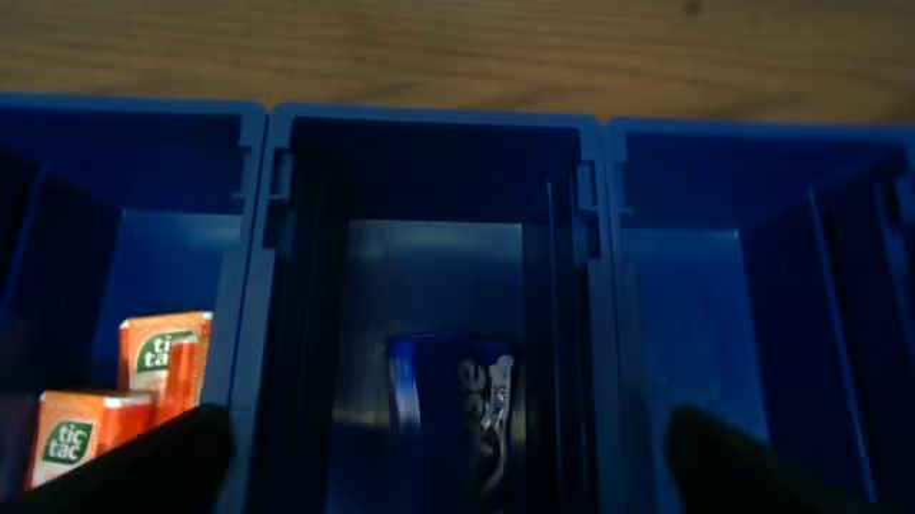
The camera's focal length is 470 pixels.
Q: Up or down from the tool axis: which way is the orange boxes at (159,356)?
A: down
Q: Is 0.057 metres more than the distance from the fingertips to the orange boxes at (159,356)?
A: no
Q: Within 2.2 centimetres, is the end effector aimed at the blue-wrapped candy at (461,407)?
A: no
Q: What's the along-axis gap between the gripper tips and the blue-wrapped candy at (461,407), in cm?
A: 5.1
